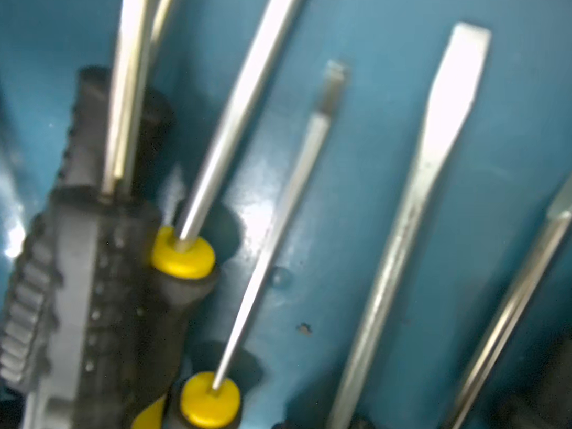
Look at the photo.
Can you tell how far the flat-blade screwdriver seen at (402, 238) is from the camera? Use inches. Reply in plain English.
It's roughly 2.8 in from the lens.
So which is further, the spot at (223, 338) or the spot at (120, 416)? Reply in plain English.
It's the spot at (223, 338).
If you stretched a string from the spot at (391, 44) straight to the flat-blade screwdriver seen at (402, 238), how long would it be? Use inches. Reply in plain English.
Somewhere around 1.4 in.
camera to the spot at (391, 44) distance pls
Use inches. Reply in plain English.
It's 2.6 in away.
Depth of the spot at (285, 267) from the viewer? Use inches. Reply in plain English.
It's 3.3 in away.
Estimate the camera's range to the spot at (507, 148). Use inches. Reply in plain English.
The camera is 2.6 in from the spot at (507, 148).
What's the camera depth reading for the spot at (223, 107)? Use inches. Reply in plain English.
Maybe 3.0 in.
